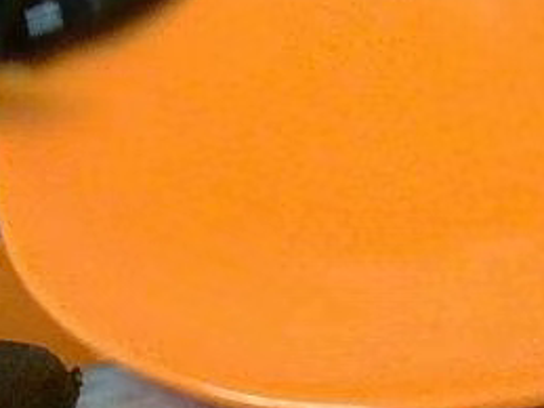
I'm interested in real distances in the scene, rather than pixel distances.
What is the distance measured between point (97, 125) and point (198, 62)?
0.027 metres

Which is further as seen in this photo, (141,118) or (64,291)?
(141,118)

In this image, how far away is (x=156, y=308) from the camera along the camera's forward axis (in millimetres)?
131

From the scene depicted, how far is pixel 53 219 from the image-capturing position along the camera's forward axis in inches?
6.00

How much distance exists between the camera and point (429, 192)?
14.1cm

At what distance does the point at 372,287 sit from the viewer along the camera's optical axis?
12.8 cm

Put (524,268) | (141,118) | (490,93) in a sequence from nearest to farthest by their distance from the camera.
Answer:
(524,268)
(490,93)
(141,118)

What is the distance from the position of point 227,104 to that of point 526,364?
3.64 inches

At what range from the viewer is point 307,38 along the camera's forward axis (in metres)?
0.183

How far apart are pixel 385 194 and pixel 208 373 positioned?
0.047 meters

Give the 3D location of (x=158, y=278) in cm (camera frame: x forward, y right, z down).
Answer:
(13.8, -1.9, 1.2)

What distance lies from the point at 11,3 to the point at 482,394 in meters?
0.132

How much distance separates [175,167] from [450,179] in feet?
0.175

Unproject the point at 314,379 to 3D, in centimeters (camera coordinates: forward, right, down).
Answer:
(11.3, 0.6, 2.4)

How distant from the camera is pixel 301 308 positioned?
0.419ft

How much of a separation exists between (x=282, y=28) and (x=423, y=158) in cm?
5.6

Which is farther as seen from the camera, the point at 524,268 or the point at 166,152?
the point at 166,152

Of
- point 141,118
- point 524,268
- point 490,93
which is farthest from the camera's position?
point 141,118

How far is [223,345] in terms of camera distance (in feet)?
0.401

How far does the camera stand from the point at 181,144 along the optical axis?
0.169 metres

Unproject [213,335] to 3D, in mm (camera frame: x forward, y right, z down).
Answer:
(124, -9, 20)

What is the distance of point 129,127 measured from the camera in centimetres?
17.4
